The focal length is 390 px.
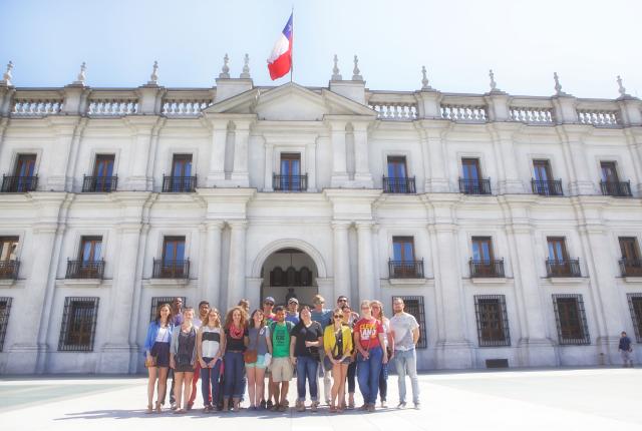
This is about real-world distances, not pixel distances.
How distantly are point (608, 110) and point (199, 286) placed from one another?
21239 mm

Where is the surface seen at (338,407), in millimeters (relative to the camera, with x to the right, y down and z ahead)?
(290, 3171, 6434)

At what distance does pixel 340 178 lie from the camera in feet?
53.7

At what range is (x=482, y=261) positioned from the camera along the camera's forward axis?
655 inches

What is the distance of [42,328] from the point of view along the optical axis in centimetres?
1479

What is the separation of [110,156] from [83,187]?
1.77 metres

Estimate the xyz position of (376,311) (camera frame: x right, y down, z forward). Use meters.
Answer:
(1.03, 1.77, 7.18)

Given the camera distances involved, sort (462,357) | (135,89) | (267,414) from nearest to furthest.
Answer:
1. (267,414)
2. (462,357)
3. (135,89)

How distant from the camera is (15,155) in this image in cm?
1708

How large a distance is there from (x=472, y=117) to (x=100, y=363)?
18920 mm

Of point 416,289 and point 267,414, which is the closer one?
point 267,414

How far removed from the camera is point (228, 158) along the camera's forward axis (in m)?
16.6

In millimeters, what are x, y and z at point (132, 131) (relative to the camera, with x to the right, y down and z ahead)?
(-8371, -3728, 17344)

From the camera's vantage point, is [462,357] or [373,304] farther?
[462,357]

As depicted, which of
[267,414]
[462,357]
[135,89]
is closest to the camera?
[267,414]

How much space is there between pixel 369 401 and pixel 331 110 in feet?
44.3

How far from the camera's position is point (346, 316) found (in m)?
6.98

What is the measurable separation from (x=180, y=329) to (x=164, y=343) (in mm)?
407

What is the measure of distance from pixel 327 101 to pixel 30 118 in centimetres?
1311

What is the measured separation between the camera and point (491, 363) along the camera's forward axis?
15.2 metres

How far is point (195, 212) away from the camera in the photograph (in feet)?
53.2

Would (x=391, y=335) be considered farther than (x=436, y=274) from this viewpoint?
No

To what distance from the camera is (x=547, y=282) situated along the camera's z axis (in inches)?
648
